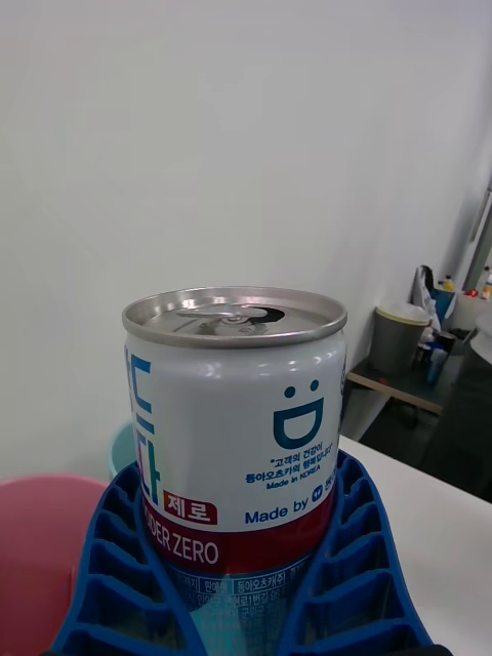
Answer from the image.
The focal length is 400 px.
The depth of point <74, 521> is 14 inches.
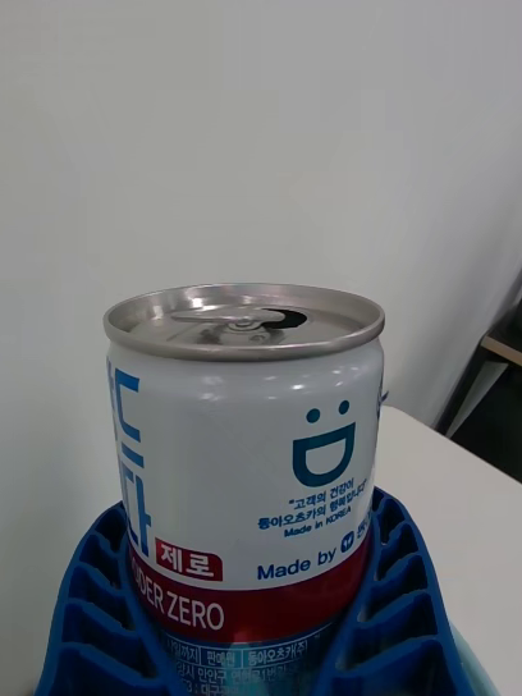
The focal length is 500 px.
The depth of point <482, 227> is 28 inches.
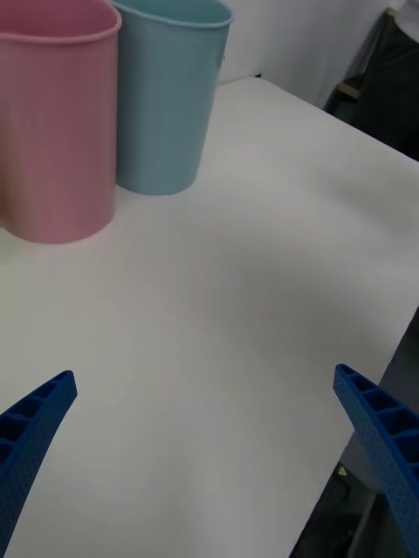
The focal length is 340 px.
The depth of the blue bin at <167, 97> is 16 inches.
